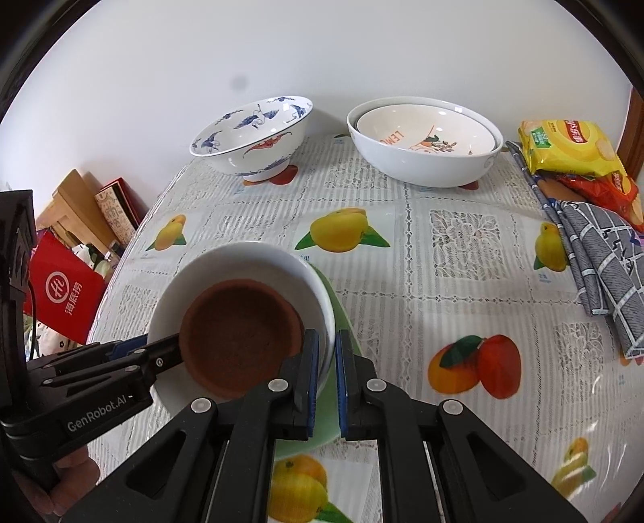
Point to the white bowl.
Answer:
(241, 257)

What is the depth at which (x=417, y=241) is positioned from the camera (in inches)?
8.82

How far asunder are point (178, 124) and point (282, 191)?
0.334 metres

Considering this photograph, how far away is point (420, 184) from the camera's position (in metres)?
0.246

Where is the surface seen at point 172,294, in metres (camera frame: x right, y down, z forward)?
(-0.107, 0.014, 0.148)

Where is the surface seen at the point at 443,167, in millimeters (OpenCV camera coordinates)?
(113, -103, 206)

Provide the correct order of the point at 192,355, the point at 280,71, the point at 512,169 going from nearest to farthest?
the point at 192,355
the point at 512,169
the point at 280,71

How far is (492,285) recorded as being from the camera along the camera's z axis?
18.7cm

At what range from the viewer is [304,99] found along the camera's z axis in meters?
0.291

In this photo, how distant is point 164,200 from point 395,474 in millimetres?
473

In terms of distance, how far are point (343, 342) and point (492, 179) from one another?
31.0 centimetres

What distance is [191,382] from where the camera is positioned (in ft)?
0.440

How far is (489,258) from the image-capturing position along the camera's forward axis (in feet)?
0.663

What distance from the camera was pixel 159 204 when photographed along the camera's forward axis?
356 millimetres

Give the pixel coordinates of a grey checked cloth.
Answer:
(604,265)

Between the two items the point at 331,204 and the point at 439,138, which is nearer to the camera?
the point at 331,204

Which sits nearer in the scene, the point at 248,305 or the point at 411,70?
the point at 248,305

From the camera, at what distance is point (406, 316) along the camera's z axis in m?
0.189

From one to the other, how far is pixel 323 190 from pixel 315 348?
0.746ft
